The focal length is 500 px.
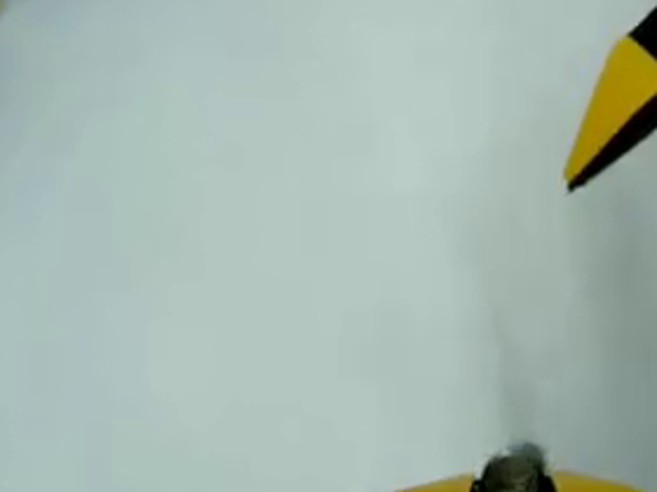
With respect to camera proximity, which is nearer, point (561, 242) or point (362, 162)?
point (561, 242)

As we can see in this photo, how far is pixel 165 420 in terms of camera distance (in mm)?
246

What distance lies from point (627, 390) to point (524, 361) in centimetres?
4.5

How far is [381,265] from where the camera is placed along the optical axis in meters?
0.230

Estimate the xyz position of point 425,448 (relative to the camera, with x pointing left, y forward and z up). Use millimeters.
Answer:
(-36, 191, -84)

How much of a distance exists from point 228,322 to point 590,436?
0.178 meters

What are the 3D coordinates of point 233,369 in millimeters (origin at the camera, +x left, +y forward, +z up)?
(50, 240, -59)

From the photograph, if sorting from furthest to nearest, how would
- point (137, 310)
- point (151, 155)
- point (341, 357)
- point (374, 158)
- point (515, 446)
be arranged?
1. point (151, 155)
2. point (137, 310)
3. point (374, 158)
4. point (341, 357)
5. point (515, 446)

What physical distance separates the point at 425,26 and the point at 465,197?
0.415ft

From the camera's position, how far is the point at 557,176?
0.213 metres

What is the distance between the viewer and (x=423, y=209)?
0.763ft

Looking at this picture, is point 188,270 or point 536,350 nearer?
point 536,350

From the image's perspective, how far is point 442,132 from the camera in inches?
9.69

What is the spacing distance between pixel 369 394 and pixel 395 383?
1.3 centimetres

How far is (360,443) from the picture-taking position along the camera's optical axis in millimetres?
203

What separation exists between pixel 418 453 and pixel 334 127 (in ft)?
0.574

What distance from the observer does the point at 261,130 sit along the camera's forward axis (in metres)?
0.295

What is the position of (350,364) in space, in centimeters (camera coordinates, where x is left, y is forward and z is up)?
(-0.8, 21.8, -5.2)

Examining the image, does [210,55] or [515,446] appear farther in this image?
[210,55]

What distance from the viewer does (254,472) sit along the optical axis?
0.216 meters

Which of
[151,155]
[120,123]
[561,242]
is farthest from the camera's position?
[120,123]

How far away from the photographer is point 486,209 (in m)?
0.220

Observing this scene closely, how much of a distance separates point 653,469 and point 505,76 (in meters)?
0.211
